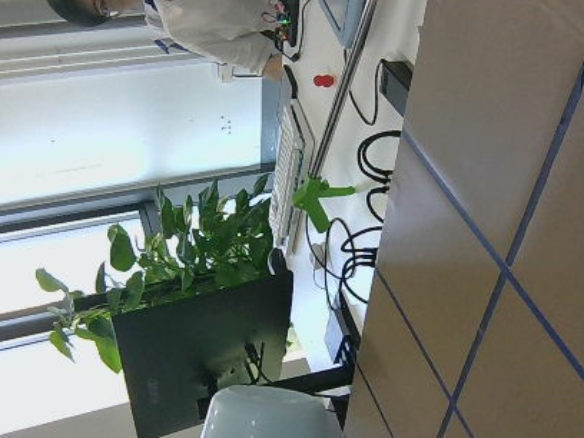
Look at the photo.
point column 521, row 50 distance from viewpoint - 0.55 metres
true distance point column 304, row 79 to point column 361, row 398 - 0.63 metres
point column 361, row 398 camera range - 1.13 metres
